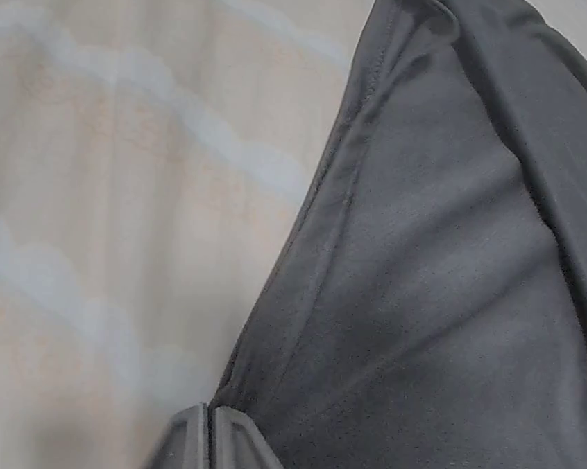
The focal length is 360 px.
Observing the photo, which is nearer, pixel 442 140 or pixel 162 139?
pixel 162 139

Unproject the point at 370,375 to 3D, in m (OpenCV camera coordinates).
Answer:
(0.026, 0.044, 0.112)

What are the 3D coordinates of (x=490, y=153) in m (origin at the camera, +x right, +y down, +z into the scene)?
(0.096, -0.038, 0.168)

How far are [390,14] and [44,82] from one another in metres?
0.17

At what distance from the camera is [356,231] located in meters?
0.12

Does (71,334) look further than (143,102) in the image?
No

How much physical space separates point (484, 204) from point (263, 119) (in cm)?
10.2

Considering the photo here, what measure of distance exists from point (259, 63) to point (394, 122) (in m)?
0.06

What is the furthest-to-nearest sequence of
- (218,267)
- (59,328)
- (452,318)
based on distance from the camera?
(452,318)
(218,267)
(59,328)

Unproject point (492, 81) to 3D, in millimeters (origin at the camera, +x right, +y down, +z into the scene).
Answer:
(108, -79, 177)

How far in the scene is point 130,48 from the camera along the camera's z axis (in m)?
0.11

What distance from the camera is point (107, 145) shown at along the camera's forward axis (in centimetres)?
10.1

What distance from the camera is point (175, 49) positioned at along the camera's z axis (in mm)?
121

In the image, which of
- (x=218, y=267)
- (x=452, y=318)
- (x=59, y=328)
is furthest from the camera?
(x=452, y=318)

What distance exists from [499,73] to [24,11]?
0.763 feet

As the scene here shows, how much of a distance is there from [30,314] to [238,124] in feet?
0.30

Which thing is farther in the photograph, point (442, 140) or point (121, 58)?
point (442, 140)

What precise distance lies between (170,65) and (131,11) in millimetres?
35

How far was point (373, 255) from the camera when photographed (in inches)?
4.81

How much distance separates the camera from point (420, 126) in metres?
0.15

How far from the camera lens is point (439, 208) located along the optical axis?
141 millimetres

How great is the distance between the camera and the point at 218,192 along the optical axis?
0.11 m

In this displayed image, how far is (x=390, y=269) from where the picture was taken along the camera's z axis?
123 millimetres
